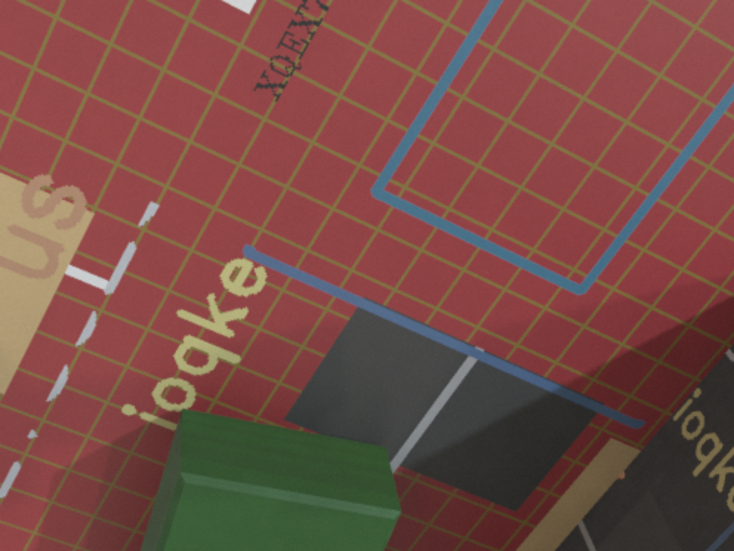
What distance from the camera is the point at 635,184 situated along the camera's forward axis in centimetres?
17.2

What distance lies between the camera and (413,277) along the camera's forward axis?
0.175m

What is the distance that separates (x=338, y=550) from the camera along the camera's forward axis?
0.582 feet

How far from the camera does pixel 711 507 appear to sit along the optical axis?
0.179 metres

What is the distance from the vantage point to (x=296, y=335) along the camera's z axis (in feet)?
0.583

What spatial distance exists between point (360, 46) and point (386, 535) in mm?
82

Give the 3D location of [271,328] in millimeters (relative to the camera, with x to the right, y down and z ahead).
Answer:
(-16, 9, 176)

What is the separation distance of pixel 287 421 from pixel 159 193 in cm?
5.0

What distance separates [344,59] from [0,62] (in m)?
0.050

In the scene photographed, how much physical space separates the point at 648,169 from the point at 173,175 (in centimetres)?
7.6

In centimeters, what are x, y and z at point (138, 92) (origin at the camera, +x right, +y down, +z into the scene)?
(-3.4, -2.7, 15.3)

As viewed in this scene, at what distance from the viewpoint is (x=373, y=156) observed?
0.535 feet

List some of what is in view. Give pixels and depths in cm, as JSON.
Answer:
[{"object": "block", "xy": [261, 529], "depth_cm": 17.3}]

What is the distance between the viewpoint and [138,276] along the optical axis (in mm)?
168

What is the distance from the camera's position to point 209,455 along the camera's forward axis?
0.172m
